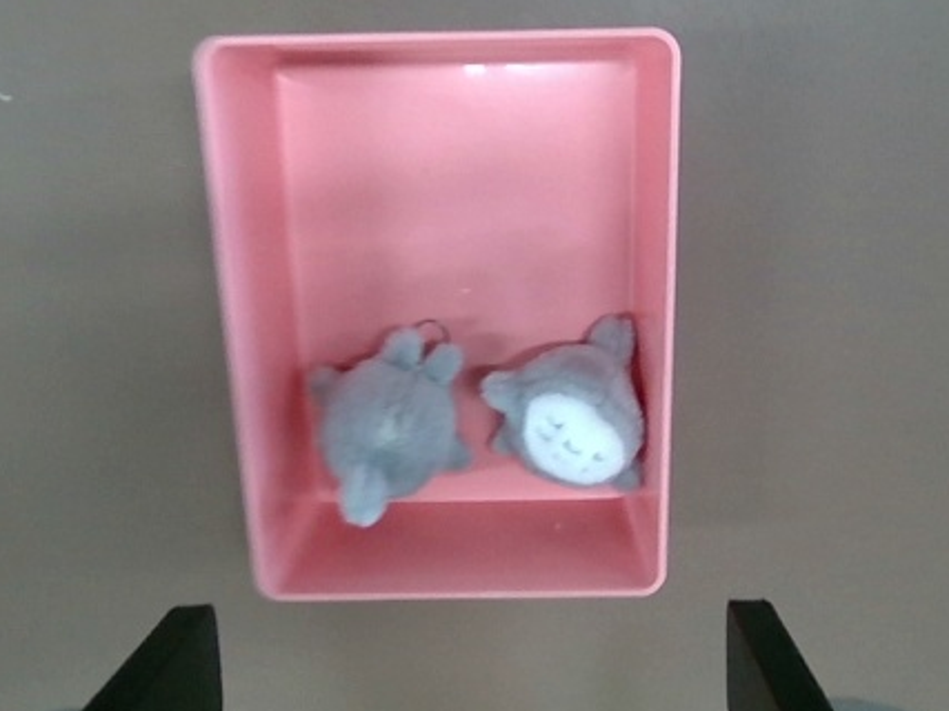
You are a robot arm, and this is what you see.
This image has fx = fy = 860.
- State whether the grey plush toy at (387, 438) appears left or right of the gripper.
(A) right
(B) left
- (B) left
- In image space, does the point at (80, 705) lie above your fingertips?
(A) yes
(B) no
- (B) no
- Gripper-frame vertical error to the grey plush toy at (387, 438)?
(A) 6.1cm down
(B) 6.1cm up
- (A) 6.1cm down
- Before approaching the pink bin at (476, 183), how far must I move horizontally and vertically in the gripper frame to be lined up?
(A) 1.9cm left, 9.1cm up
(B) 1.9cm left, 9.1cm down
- (A) 1.9cm left, 9.1cm up
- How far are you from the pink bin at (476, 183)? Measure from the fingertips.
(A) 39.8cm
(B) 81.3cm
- (A) 39.8cm
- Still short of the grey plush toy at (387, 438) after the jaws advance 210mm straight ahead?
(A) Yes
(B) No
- (A) Yes
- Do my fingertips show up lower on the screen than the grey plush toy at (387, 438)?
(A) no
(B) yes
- (B) yes
